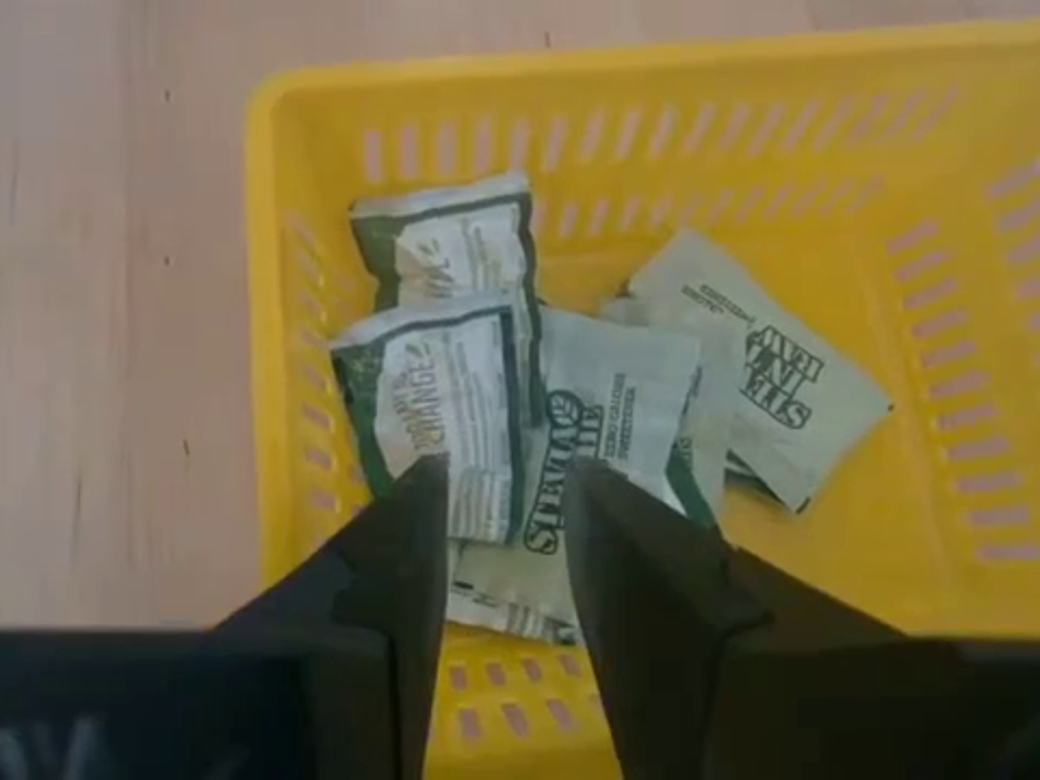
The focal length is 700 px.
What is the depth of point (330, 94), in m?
0.117
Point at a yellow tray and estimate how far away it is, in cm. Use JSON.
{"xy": [898, 161], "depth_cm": 14.9}
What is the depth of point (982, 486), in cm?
14.5
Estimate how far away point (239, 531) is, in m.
0.150
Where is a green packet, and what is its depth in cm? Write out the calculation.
Location: (425, 356)
Endpoints: (355, 428), (517, 416)
Span in pixels = √((517 − 355)² + (428 − 416)²) = 162 px
Real span ≈ 3.2 cm
Distance from the camera = focal length × real span / span in pixels = 700 × 3.2 / 162 = 13.8 cm
